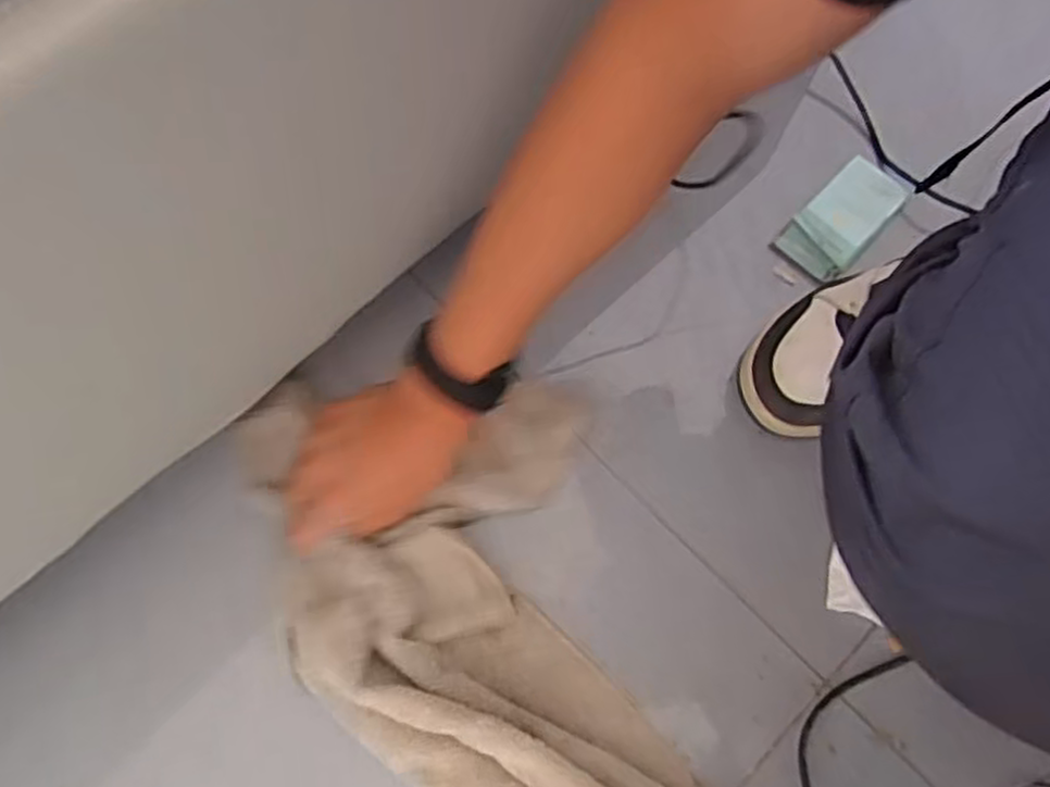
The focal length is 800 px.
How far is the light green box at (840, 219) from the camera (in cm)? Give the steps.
Endpoints: (885, 171), (799, 269)
Actual size ≈ 10.9 cm
Size in pixels = √((885 − 799)² + (269 − 171)²) = 130 px
Distance = focal length × actual size / size in pixels = 800 × 10.9 / 130 = 67.1 cm
